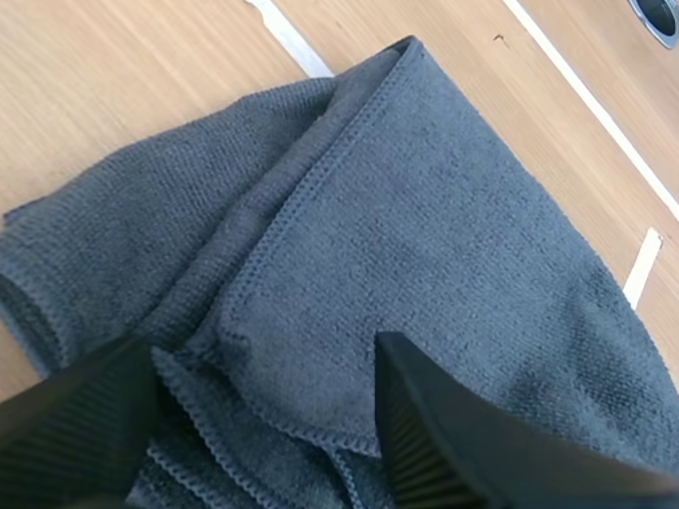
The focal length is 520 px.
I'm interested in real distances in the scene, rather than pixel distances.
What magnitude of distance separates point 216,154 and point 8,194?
2.40 inches

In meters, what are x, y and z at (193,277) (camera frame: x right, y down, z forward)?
(-0.037, 0.006, 0.129)

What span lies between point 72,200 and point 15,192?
0.03m

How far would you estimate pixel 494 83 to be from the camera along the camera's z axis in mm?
280

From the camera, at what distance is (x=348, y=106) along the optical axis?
17.8cm

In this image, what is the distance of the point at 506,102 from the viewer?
28.1 centimetres

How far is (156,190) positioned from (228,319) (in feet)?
0.19

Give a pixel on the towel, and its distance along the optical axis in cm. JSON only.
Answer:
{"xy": [445, 214], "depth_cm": 19.1}

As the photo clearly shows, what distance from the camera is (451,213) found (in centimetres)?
19.2

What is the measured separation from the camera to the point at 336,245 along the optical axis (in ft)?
0.54

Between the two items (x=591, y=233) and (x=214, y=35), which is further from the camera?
(x=591, y=233)

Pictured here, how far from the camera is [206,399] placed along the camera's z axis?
112mm

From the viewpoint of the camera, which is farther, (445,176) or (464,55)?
(464,55)

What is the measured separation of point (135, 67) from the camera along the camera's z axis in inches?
6.91

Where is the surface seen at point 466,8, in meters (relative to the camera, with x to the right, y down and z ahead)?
(0.071, -0.138, 0.286)

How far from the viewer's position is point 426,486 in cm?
6.7

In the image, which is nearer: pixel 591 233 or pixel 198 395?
pixel 198 395

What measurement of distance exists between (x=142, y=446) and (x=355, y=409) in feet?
0.18
